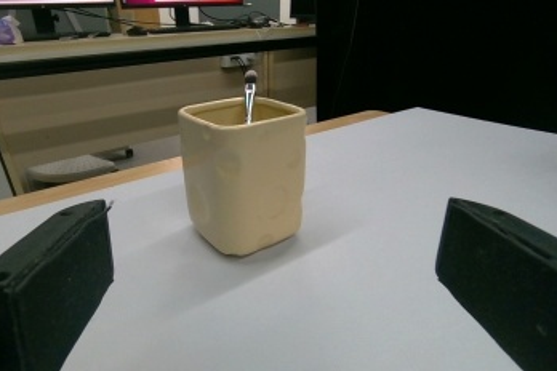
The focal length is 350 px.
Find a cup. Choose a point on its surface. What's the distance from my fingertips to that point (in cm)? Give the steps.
Where the fingertips would meet: pixel (267, 211), depth ≈ 11.2 cm
Cup: pixel (244, 157), depth ≈ 23.4 cm
Forward = object depth - fingertip depth = 23.4 - 11.2 = 12.2 cm
Right of the fingertips ≈ -0.4 cm
Down from the fingertips ≈ -2.9 cm
Straight-line distance = √(forward² + right² + down²) = √(12.2² + (-0.4)² + (-2.9)²) = 12.5 cm
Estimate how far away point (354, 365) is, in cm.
18.8
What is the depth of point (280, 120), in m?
0.239
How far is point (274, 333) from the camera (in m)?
0.209
